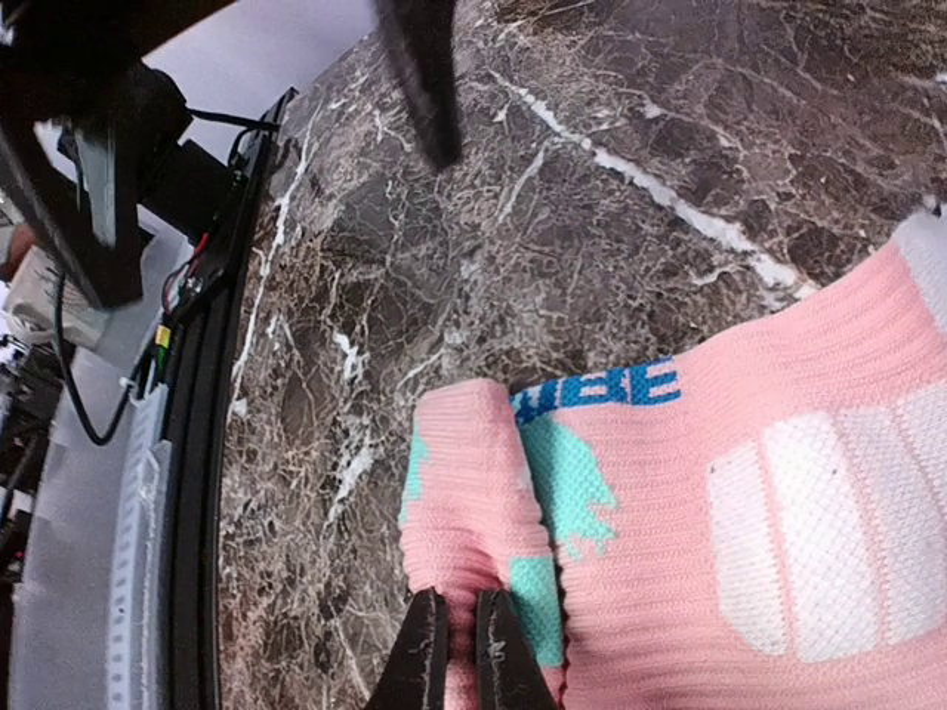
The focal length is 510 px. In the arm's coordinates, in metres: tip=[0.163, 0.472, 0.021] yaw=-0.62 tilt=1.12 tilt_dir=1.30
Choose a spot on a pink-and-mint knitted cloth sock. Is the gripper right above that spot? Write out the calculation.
Pink-and-mint knitted cloth sock: pixel (712, 524)
Going straight down, the gripper lands at: (461, 613)
Offset right in the image ≈ 0.050 m
Offset up in the image ≈ 0.010 m
Image right, in the arm's axes = (cos(yaw), sin(yaw)) = (cos(-0.62), sin(-0.62)) = (0.814, -0.581)
Image up, in the arm's axes = (-sin(yaw), cos(yaw)) = (0.581, 0.814)
Move = offset right × image right + offset up × image up = 0.050 × (0.814, -0.581) + 0.010 × (0.581, 0.814) = (0.047, -0.021) m
Goal = tip + move = (0.163, 0.472) + (0.047, -0.021) = (0.210, 0.451) m
Length of the move = √(0.047² + (-0.021)²) = 0.051 m
Lined up (within 0.02 m)? 0.051 ≥ 0.02, so no
